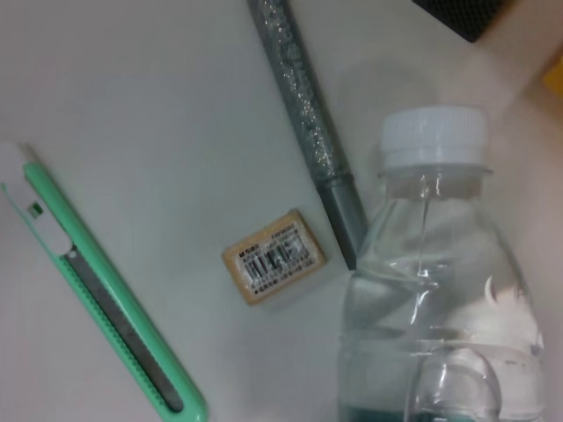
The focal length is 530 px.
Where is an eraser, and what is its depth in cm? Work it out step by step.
Position in the image: (282, 252)
Edge pixels: (234, 281), (311, 235)
Size in the image = sqrt((311 - 234)^2 + (281 - 235)^2) = 90 px
Real size: about 3.2 cm
Distance from the camera = focal length * real size / size in the image = 530 * 3.2 / 90 = 18.8 cm
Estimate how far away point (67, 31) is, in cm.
20.8
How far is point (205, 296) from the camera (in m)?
0.199
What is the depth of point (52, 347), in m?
0.205
